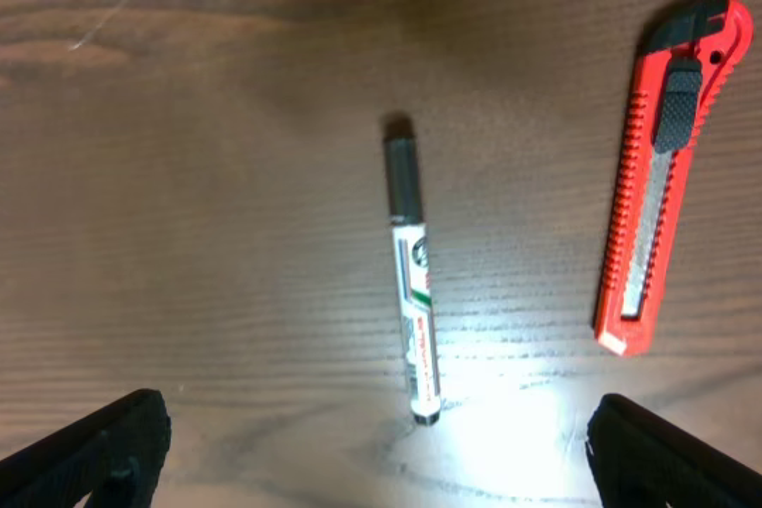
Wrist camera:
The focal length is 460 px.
- To center the gripper's aim on the red utility knife near (693, 50), which vertical direction in the camera picture?
- Up.
- Quick one: lateral offset from the jaws to the red utility knife near (693, 50)?
- Right 0.123 meters.
- fingertips to the red utility knife near (693, 50), forward component along the approach axis only?
- 0.121 meters.
